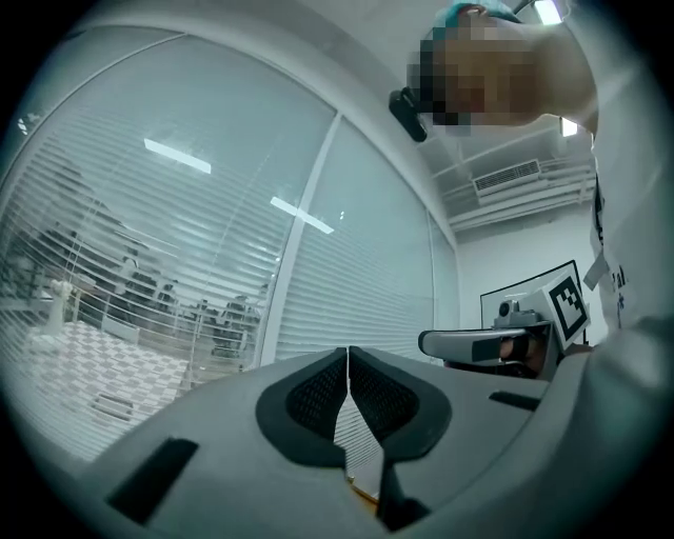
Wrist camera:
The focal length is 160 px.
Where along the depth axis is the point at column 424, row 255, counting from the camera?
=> about 1155 mm
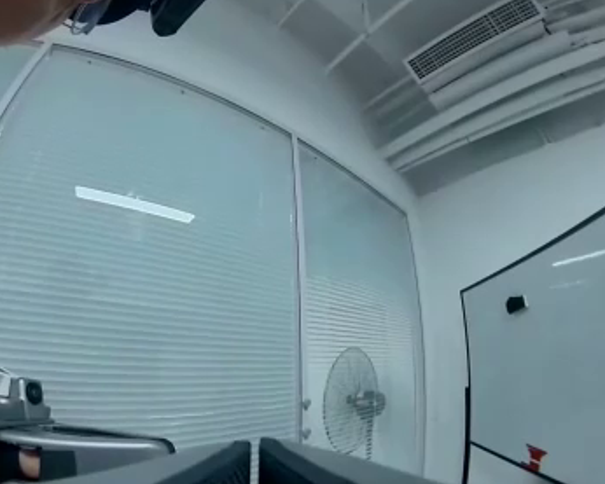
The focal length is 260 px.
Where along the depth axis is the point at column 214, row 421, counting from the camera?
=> about 623 mm
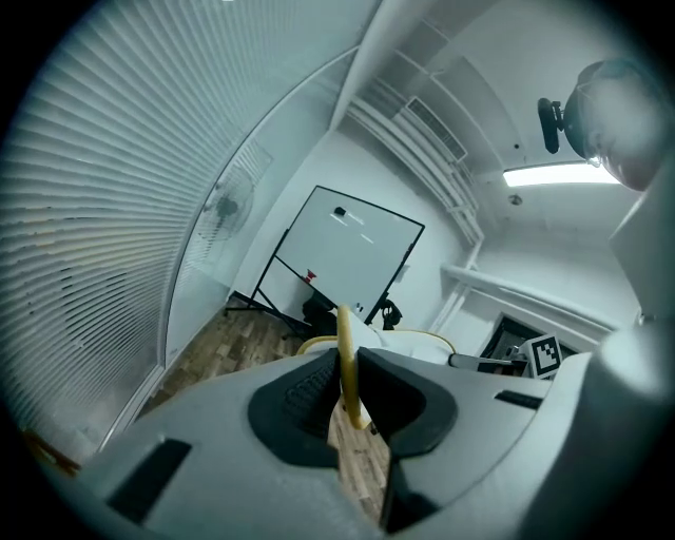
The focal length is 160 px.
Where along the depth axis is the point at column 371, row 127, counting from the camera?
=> about 1544 mm
